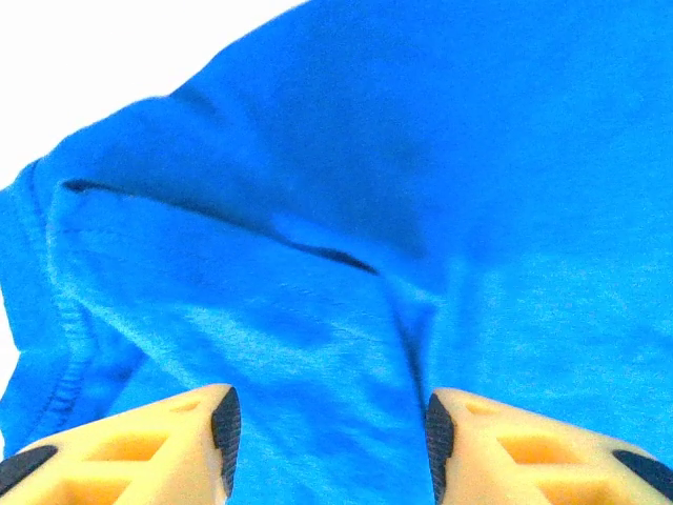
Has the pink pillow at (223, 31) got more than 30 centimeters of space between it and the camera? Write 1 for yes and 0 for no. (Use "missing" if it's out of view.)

missing

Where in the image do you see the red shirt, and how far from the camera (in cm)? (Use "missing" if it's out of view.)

missing

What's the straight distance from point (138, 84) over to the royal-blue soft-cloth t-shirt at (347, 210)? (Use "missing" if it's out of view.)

7.9 centimeters

